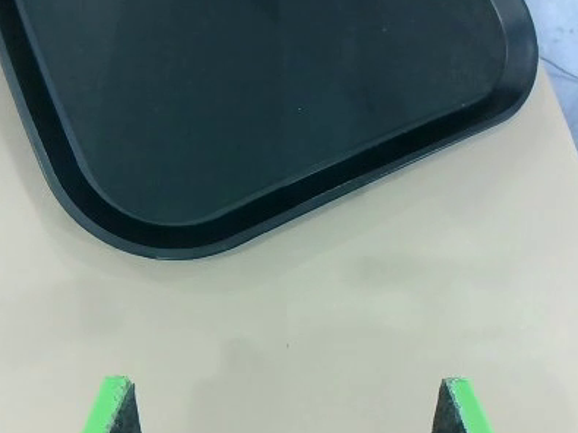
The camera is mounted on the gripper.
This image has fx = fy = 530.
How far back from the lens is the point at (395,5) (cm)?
That's 26 cm.
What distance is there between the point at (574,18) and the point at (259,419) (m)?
About 1.67 m apart.
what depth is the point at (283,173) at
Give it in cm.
The depth is 24 cm.
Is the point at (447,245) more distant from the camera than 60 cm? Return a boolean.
false
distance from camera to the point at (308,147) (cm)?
It's 25 cm away.
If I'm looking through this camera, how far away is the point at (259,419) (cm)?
23 cm, roughly.
